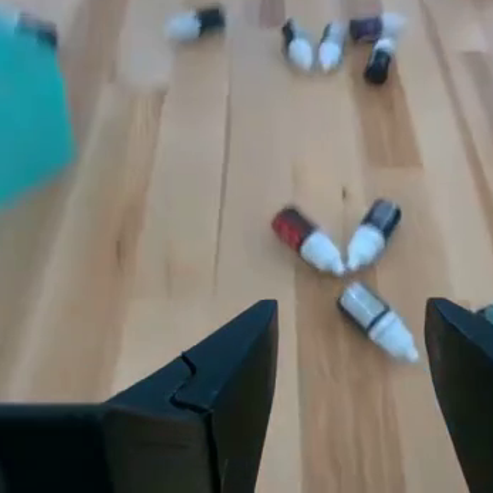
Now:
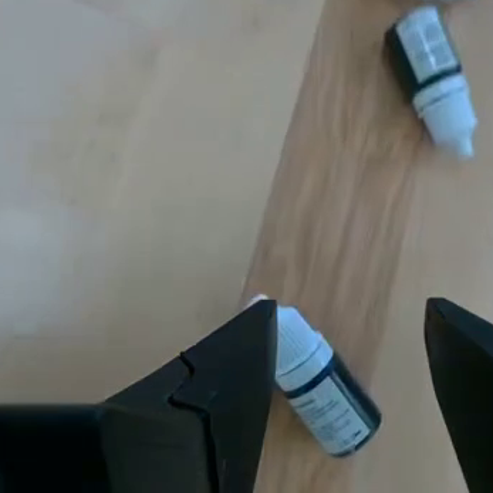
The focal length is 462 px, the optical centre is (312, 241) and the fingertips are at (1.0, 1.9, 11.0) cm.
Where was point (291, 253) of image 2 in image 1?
[327, 470]
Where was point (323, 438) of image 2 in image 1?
out of view
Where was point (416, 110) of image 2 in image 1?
[373, 341]
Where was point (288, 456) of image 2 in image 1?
out of view
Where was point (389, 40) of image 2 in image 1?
[340, 308]
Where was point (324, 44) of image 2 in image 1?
[303, 322]
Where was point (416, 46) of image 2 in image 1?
[356, 307]
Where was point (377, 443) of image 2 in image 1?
out of view
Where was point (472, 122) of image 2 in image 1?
[410, 337]
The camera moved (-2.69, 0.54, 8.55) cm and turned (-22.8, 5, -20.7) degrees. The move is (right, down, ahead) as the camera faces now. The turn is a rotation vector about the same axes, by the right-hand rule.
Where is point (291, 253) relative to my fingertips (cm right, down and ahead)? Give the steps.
In image 1: (327, 470)
Lens distortion: small
Corrected for the turn = (327, 470) rotated by (22.8, -5, 20.7) degrees = (244, 259)
Parallax in x = 244 - 291 = -47 px
Pixels from centre = 244 - 312 = -68 px
Depth = (focal length * move right - pixels from centre * move ahead) / parallax = (462 * (-2.69) - (-68) * 8.55) / (-47) = (-1242.78 - (-581.4)) / (-47) = -661.38 / (-47) = 14.1 cm
Right of the camera = (x - centre x) * depth / focal length = (291 - 312) * 14.1 / 462 = -0.6 cm
Down from the camera = (y - centre y) * depth / focal length = (253 - 241) * 14.1 / 462 = 0.4 cm
From the fingertips = (right, down, depth) - fingertips = (-0.6, 0.4, 14.1) - (1.0, 1.9, 11.0) = (-1.6, -1.5, 3.1) cm
If I closed now, would that point be between the fingertips? no
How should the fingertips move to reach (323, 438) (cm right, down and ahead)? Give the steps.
In image 1: out of view, so can't triangulate
Depth by eye ~ 12.3 cm
Right of the camera = (x - centre x) * depth / focal length = (323 - 312) * 12.3 / 462 = 0.3 cm
Down from the camera = (y - centre y) * depth / focal length = (438 - 241) * 12.3 / 462 = 5.2 cm
From the fingertips = (right, down, depth) - fingertips = (0.3, 5.2, 12.3) - (1.0, 1.9, 11.0) = (-0.7, 3.3, 1.3) cm
If I closed now, would that point be between the fingertips? no
